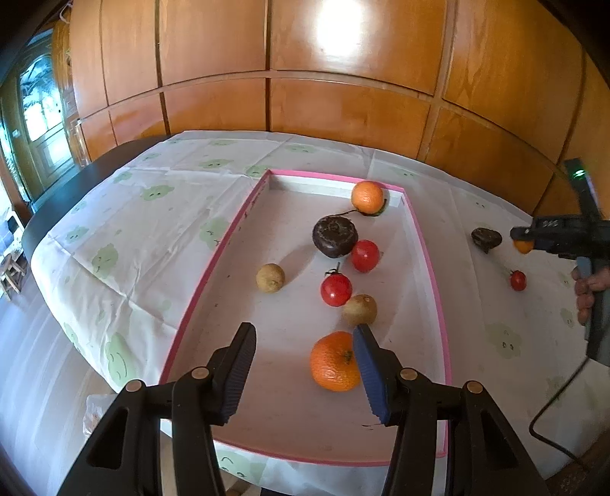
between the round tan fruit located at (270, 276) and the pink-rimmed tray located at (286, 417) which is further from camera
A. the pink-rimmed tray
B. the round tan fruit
B. the round tan fruit
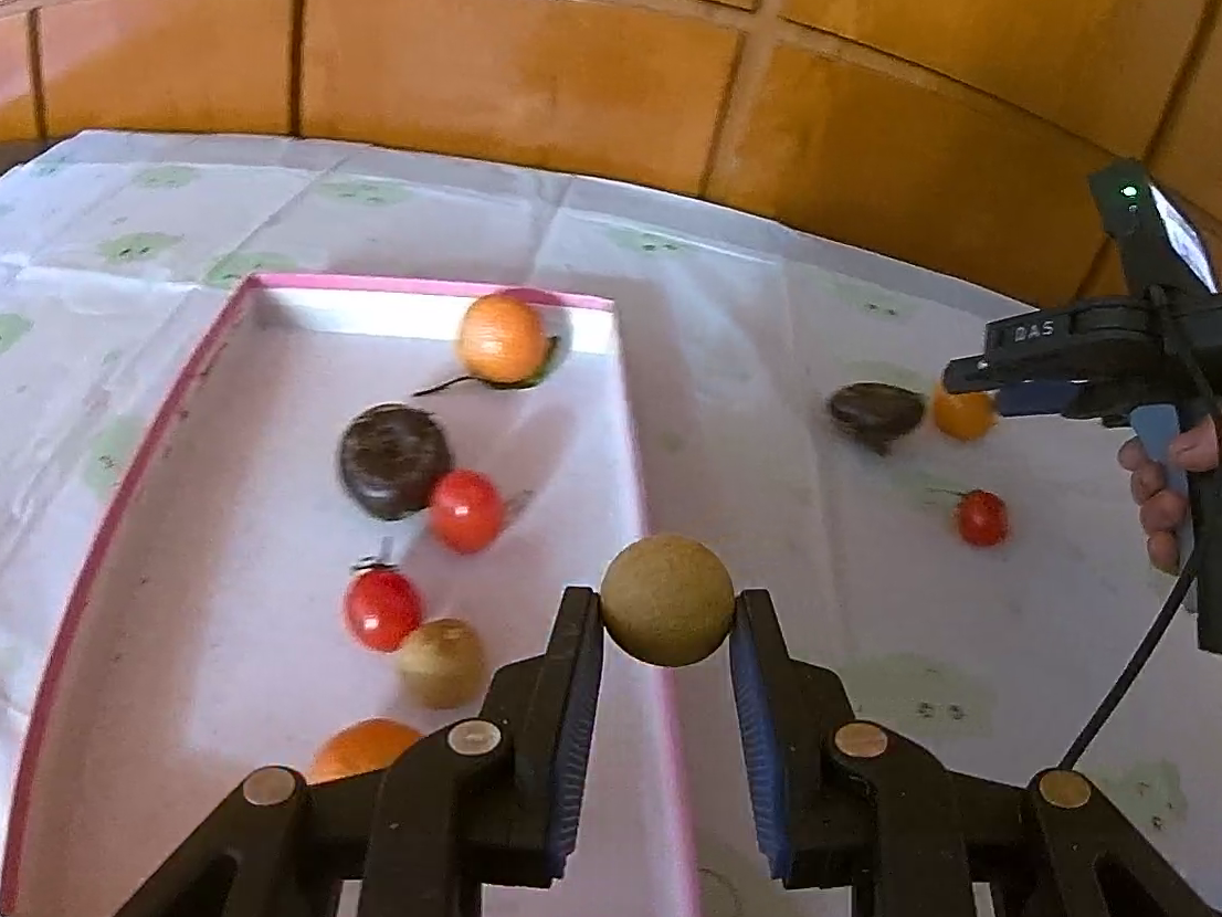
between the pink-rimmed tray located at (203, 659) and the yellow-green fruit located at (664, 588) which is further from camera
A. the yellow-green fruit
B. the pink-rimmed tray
B. the pink-rimmed tray
